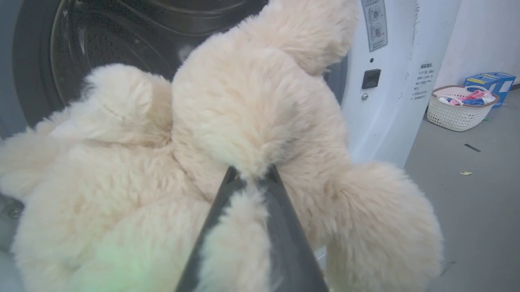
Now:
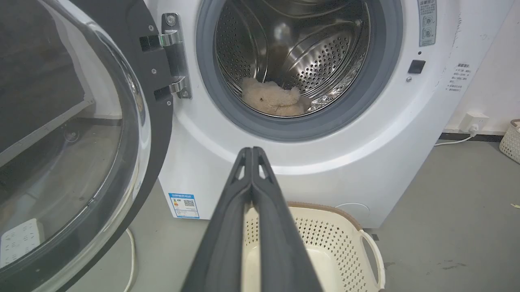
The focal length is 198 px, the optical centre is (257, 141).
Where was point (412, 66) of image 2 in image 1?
[365, 79]
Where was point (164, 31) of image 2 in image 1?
out of view
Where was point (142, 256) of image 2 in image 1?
out of view
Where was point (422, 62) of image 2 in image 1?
[377, 71]
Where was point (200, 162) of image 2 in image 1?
out of view
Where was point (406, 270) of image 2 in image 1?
out of view
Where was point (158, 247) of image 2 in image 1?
out of view
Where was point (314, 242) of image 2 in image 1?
out of view
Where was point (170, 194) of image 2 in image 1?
out of view
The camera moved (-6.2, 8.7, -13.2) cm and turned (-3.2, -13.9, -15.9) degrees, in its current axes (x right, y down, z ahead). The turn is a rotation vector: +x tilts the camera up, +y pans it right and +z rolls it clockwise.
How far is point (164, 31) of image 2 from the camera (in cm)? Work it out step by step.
In image 1: out of view, so can't triangulate
Depth by eye ~ 31.4 cm
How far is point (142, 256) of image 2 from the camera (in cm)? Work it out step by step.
In image 1: out of view, so can't triangulate
Depth by eye ~ 52.2 cm
